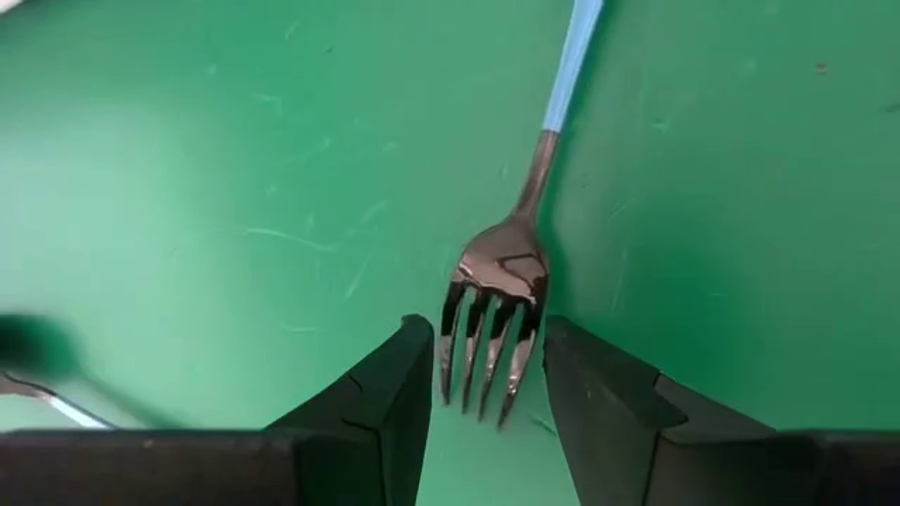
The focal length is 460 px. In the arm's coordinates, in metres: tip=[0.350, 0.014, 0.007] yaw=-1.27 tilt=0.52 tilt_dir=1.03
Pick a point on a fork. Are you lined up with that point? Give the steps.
Fork: pixel (501, 316)
Spot straight below the gripper: (499, 334)
Gap right in the picture ≈ 0.001 m
Gap up in the picture ≈ 0.005 m
Picture right, in the arm's axes = (cos(yaw), sin(yaw)) = (cos(-1.27), sin(-1.27)) = (0.296, -0.955)
Picture up, in the arm's axes = (-sin(yaw), cos(yaw)) = (0.955, 0.296)
Move = gap right × picture right + gap up × picture up = 0.001 × (0.296, -0.955) + 0.005 × (0.955, 0.296) = (0.005, 0.001) m
Goal = tip + move = (0.350, 0.014) + (0.005, 0.001) = (0.355, 0.015) m
Distance to move = √(0.005² + 0.001²) = 0.005 m
Lined up (within 0.02 m)? 0.005 < 0.02, so yes
